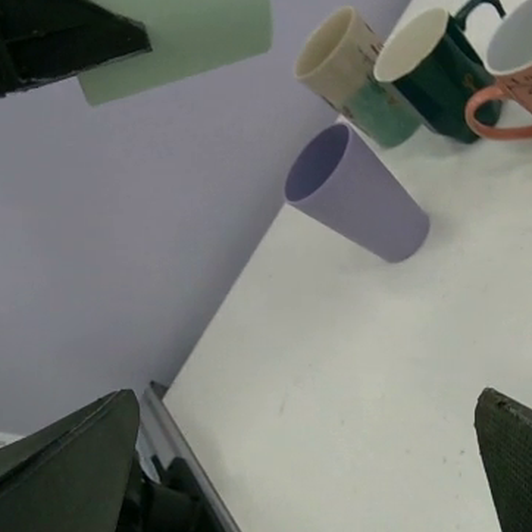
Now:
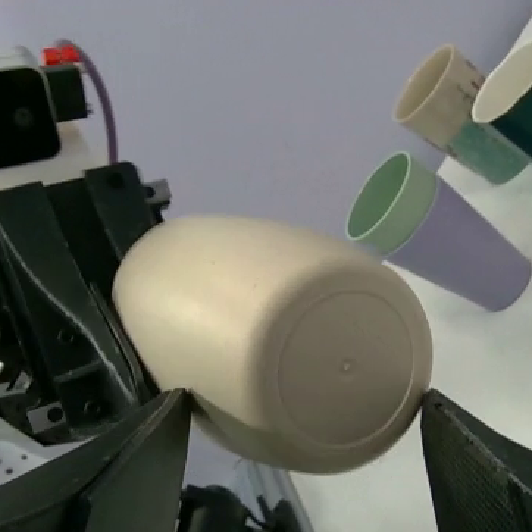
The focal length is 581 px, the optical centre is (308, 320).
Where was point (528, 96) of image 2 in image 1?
[429, 58]
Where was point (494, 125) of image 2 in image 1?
[396, 85]
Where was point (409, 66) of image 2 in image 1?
[301, 29]
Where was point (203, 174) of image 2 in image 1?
[88, 120]
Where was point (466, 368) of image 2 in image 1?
[364, 317]
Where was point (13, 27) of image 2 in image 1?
out of view
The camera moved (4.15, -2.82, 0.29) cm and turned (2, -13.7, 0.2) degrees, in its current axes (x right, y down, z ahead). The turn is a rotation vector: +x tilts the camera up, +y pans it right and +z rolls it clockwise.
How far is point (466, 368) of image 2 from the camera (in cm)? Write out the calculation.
In image 1: (364, 317)
Lens distortion: small
Corrected for the turn = (364, 317) rotated by (-2, 13.7, -0.2) degrees = (510, 337)
Disparity in x = 510 - 466 = 44 px
Pixels from centre = 510 - 308 = 202 px
Depth = (focal length × move right - pixels from centre × move ahead) / disparity = (581 × 4.15 - 202 × 0.29) / 44 = (2411.15 - 58.58) / 44 = 2352.57 / 44 = 53.5 cm
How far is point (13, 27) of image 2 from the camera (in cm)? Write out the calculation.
In image 1: out of view, so can't triangulate
Depth by eye ≈ 66.4 cm
